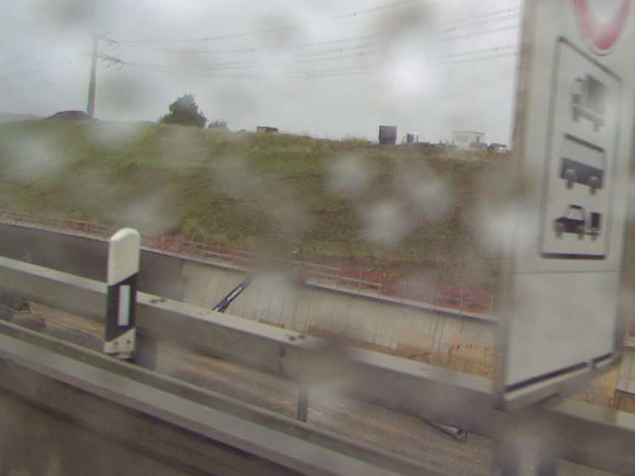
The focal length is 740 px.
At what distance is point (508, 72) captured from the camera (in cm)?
238

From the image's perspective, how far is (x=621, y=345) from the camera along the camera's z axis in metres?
3.06

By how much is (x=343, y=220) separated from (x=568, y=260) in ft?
185

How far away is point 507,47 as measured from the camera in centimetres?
235

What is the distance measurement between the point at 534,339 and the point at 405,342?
8.54m

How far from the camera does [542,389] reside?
123ft

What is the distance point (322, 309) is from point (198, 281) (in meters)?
13.8

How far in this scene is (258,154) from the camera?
261ft

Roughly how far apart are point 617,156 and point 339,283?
45328 mm

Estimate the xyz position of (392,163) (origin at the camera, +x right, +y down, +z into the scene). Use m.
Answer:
(6.71, -6.39, 64.96)

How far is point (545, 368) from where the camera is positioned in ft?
124

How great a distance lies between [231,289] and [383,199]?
13827 mm

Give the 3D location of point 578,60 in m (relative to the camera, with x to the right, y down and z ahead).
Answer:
(0.88, -0.58, 2.39)

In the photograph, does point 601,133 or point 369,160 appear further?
point 369,160

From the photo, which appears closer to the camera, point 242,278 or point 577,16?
point 577,16

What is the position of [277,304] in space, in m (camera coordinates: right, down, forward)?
(-2.68, 4.43, 52.43)

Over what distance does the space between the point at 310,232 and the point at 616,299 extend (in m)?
56.3

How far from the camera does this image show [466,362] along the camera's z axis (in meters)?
40.9

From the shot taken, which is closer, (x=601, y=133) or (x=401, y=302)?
(x=601, y=133)

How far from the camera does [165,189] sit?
7969cm

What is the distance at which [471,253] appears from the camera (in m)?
48.1

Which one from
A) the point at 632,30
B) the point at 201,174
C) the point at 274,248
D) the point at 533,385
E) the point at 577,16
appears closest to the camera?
the point at 577,16

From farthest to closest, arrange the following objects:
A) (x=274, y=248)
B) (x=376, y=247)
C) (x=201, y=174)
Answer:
1. (x=201, y=174)
2. (x=274, y=248)
3. (x=376, y=247)
